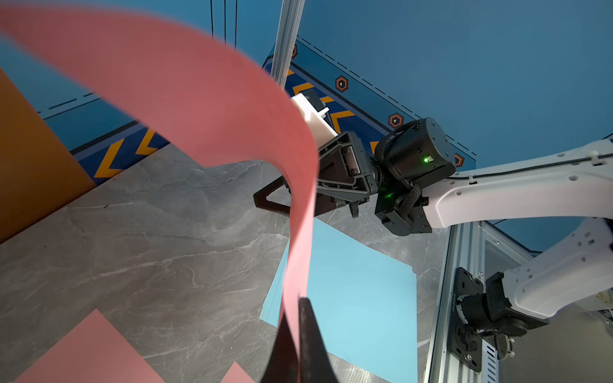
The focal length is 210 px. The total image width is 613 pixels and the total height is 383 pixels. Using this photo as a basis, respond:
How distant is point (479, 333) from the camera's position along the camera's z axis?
1.510ft

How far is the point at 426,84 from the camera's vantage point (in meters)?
0.554

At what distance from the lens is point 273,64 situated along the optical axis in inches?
28.47

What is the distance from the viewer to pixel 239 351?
0.348 meters

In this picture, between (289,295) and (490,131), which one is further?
(490,131)

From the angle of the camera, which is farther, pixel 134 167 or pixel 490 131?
pixel 490 131

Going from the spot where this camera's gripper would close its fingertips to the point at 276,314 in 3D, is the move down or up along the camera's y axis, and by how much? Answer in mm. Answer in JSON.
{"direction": "down", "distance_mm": 163}

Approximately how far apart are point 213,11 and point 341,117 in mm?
452

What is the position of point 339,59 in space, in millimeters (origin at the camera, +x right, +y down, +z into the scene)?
(117, -357, 635)

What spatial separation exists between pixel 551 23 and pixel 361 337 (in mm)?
650

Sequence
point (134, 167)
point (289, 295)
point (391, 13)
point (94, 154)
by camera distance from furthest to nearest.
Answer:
point (391, 13)
point (134, 167)
point (94, 154)
point (289, 295)

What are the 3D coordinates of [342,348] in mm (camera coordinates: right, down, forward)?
(77, 273, 390)

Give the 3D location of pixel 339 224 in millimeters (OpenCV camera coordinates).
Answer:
(96, 84, 526)

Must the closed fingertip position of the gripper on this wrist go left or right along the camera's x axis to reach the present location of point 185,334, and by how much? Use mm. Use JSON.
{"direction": "left", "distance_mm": 181}

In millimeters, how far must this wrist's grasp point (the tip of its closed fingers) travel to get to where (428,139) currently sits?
221

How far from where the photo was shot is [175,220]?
425 mm

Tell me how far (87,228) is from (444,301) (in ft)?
2.427

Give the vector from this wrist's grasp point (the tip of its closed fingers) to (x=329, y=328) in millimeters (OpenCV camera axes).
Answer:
(54, 195, 306)

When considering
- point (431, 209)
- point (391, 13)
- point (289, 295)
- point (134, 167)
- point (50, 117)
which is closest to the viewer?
point (289, 295)

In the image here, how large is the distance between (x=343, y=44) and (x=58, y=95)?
61.1cm

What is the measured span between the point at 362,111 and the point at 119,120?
0.619 metres

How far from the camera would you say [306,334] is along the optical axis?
7.2 centimetres

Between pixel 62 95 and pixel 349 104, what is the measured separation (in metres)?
0.649

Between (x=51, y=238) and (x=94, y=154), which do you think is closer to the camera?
(x=51, y=238)

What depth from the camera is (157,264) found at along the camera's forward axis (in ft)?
1.240

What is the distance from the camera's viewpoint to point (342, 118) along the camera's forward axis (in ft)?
2.425

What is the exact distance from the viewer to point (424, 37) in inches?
19.83
